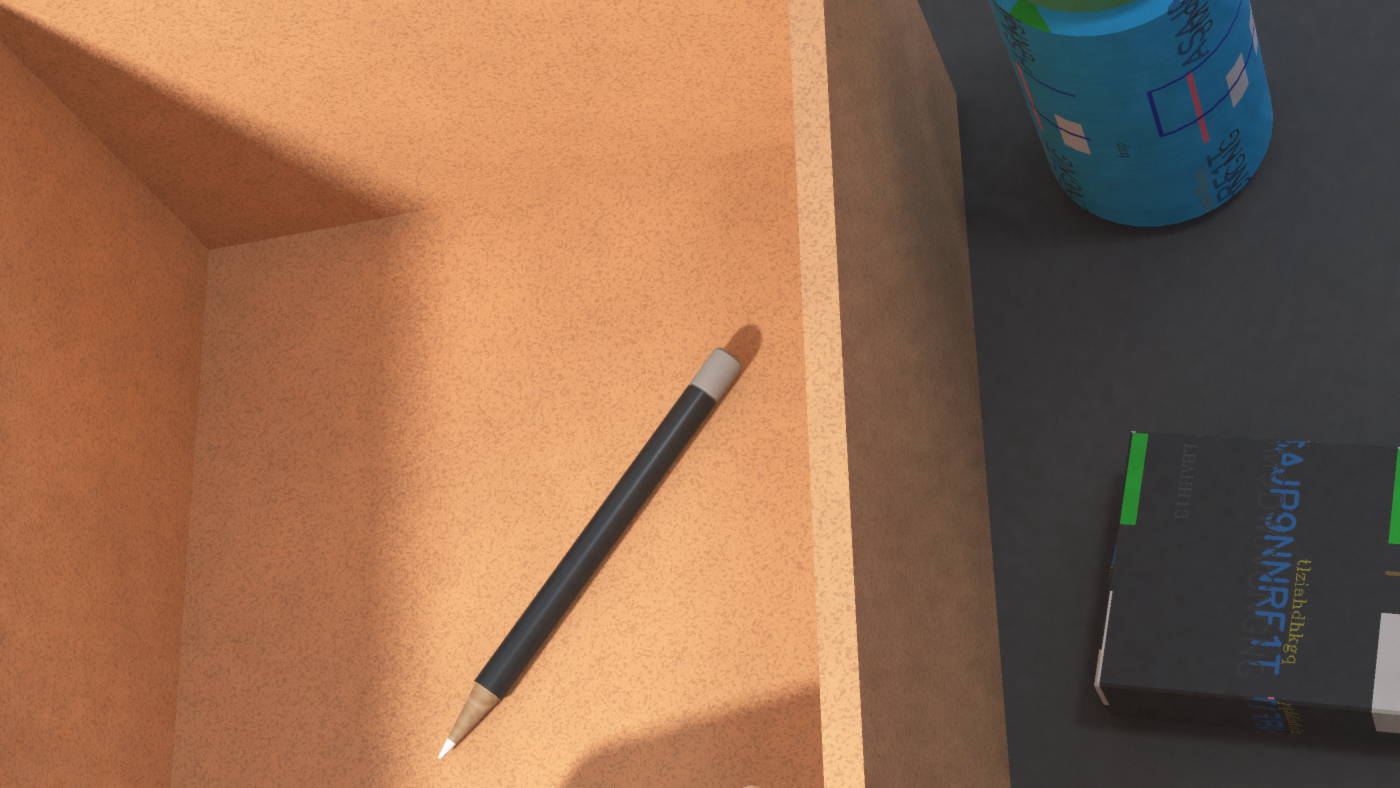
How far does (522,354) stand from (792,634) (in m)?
0.132

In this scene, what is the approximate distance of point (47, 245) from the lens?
747 millimetres

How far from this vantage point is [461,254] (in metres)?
0.818

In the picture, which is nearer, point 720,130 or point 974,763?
point 974,763

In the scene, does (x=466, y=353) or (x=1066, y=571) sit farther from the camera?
(x=466, y=353)

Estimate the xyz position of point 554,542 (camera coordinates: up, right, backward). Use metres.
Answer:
(-0.044, -0.043, -0.764)

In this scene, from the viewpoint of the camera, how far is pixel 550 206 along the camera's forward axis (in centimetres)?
81.5

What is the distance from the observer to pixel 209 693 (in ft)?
2.552

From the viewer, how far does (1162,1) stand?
65.2cm

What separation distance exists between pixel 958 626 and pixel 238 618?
24.5 centimetres

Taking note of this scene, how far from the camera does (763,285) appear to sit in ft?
2.556

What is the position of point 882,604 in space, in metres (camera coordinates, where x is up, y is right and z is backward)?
(-0.046, 0.040, -0.569)

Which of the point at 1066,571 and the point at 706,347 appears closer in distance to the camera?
the point at 1066,571

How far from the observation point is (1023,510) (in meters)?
0.726

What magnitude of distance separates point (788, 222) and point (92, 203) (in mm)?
211

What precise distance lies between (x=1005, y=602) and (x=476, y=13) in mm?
223

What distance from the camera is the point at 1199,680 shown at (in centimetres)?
66.2

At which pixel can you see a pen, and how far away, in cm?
[596,541], 74.9 cm
